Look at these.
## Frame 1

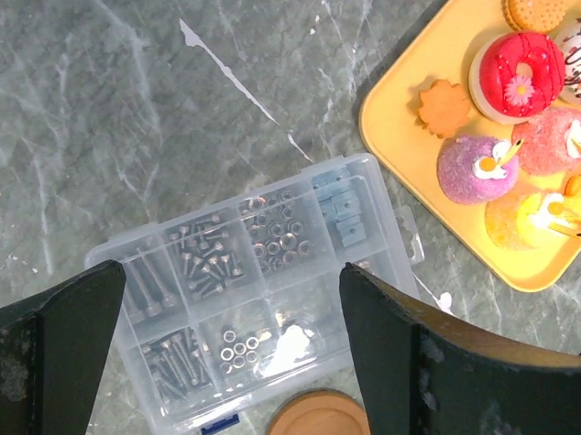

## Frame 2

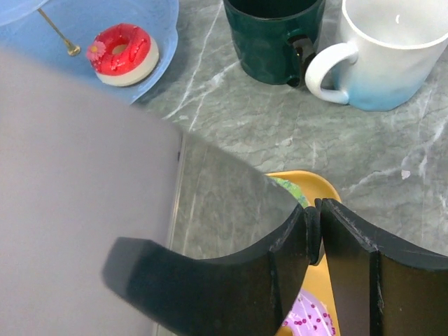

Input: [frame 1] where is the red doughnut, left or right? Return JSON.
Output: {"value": "right"}
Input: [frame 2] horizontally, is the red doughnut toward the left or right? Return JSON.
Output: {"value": "left"}
